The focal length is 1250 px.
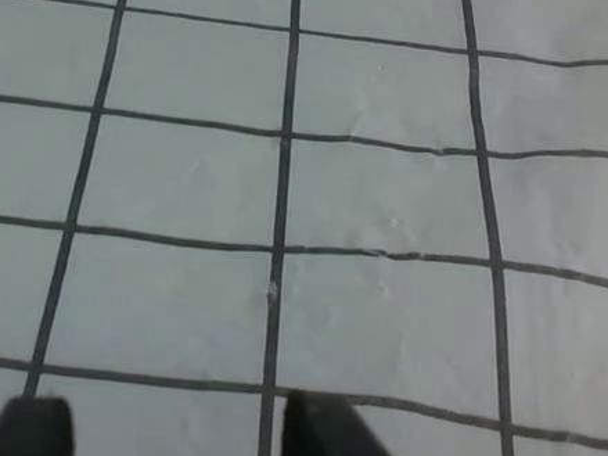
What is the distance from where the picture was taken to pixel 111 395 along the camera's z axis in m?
0.257

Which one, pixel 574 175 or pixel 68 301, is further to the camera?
pixel 574 175

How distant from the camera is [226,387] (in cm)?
26.2

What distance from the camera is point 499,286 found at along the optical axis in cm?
29.3

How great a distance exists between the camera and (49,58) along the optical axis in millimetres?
325

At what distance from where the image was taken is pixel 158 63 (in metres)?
0.330

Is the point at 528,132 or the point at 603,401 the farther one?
the point at 528,132

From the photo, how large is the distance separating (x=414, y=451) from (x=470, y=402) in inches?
0.71

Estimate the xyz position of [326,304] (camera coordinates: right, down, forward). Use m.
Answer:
(0.005, 0.017, 0.282)

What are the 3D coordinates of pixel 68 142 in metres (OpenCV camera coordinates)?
(-0.058, -0.021, 0.305)

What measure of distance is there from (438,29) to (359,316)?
109mm

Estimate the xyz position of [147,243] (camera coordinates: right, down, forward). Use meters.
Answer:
(-0.036, 0.004, 0.286)

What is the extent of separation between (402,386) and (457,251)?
0.042 m

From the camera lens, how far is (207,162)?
1.006 ft

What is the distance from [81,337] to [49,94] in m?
0.079

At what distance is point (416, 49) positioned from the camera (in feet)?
1.143

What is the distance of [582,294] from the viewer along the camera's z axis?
29.5 cm

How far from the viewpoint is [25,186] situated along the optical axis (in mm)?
293

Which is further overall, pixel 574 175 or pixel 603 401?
pixel 574 175

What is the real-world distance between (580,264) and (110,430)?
0.118 m
